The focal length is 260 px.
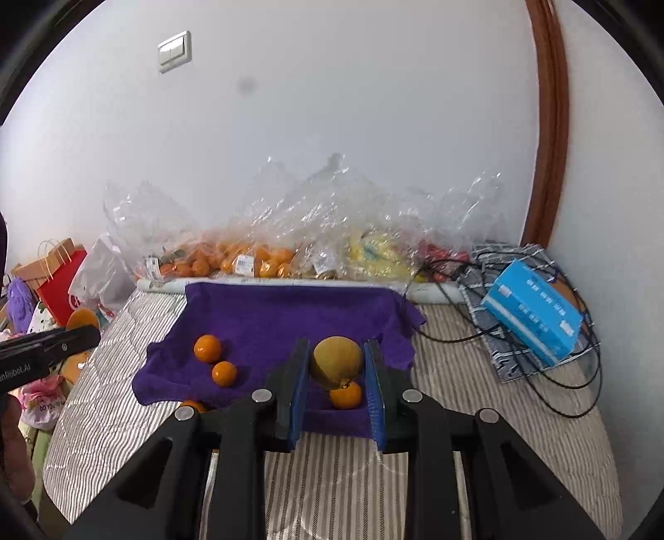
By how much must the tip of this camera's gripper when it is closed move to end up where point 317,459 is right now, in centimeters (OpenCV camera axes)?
(-2.2, 15.0, 9.4)

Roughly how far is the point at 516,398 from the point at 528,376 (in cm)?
4.2

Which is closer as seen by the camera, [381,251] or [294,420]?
[294,420]

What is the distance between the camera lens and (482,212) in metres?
0.451

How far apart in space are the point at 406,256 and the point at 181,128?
0.527m

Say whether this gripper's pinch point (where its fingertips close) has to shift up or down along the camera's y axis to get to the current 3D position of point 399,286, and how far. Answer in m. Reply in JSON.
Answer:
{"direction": "up", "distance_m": 0.030}

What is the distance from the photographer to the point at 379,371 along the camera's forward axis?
0.092 meters

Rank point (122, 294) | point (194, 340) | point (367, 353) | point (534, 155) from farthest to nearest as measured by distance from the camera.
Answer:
point (122, 294) → point (534, 155) → point (194, 340) → point (367, 353)

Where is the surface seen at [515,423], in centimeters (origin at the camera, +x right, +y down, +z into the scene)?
(21.6, 17.2, 21.9)

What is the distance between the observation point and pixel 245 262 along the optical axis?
1.562ft

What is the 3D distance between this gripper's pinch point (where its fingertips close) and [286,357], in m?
0.223

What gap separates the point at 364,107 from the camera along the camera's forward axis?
387 mm

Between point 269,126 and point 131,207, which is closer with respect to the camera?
point 131,207

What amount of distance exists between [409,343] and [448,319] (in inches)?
4.82

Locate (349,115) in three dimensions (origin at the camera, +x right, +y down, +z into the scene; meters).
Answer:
(0.023, -0.306, 0.398)

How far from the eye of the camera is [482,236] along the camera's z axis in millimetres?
488

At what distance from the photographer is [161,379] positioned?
0.258 meters

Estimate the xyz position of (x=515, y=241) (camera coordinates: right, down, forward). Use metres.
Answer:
(0.449, -0.103, 0.528)

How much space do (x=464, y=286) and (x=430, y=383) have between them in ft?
0.559

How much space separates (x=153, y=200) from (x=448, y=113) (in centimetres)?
57.1

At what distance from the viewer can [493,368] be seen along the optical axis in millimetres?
291

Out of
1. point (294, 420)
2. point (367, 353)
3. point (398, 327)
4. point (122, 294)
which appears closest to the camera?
point (294, 420)

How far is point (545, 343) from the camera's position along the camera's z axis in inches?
10.11

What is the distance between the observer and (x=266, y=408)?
7.3 cm

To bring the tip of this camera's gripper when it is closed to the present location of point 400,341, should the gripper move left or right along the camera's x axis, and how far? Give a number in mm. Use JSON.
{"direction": "right", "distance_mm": 74}

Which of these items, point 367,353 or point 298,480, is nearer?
point 367,353

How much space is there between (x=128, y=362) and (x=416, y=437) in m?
0.474
